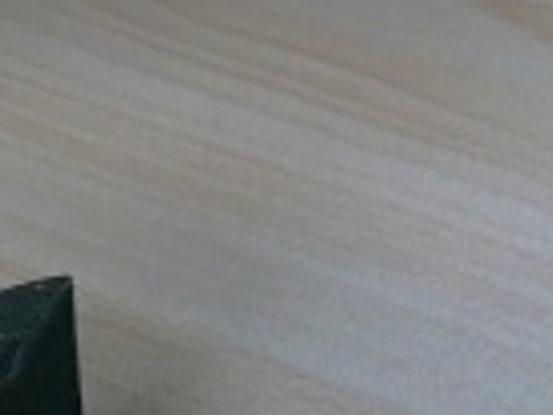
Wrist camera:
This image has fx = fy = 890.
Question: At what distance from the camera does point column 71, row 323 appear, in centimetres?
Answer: I'd say 8.6 centimetres.

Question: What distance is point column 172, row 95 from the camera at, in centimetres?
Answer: 13.5 centimetres or so.

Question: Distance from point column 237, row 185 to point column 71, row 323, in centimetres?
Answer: About 4.4 centimetres apart.

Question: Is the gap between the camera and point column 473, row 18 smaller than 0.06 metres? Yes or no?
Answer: No

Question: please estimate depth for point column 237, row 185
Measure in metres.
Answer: I'd estimate 0.125 metres.

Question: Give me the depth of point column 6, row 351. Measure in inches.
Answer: It's about 2.9 inches away.

